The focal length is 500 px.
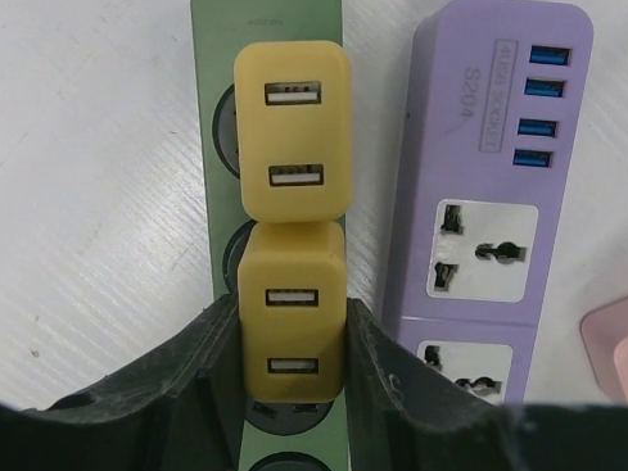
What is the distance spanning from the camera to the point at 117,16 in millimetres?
174

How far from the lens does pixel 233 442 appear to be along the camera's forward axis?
124 mm

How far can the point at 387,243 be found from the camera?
0.194 m

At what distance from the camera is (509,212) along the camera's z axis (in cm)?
16.2

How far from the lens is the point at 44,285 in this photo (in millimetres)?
196

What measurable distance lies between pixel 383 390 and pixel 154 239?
0.136m

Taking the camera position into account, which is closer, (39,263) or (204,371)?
(204,371)

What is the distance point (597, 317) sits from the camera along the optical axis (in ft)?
0.642

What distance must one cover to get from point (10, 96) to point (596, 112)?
8.36 inches

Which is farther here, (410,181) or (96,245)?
(96,245)

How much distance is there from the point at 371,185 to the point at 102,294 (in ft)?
0.372

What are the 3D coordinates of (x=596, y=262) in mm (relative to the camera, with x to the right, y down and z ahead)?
(112, 11, 197)

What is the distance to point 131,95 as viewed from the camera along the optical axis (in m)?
0.180

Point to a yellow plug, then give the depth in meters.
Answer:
(290, 327), 0.120 meters

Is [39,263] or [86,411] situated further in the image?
[39,263]

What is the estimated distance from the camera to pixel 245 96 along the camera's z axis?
0.108 meters

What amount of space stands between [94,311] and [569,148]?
0.597ft

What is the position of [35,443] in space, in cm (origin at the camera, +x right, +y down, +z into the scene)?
(-2.4, 1.8, 4.3)
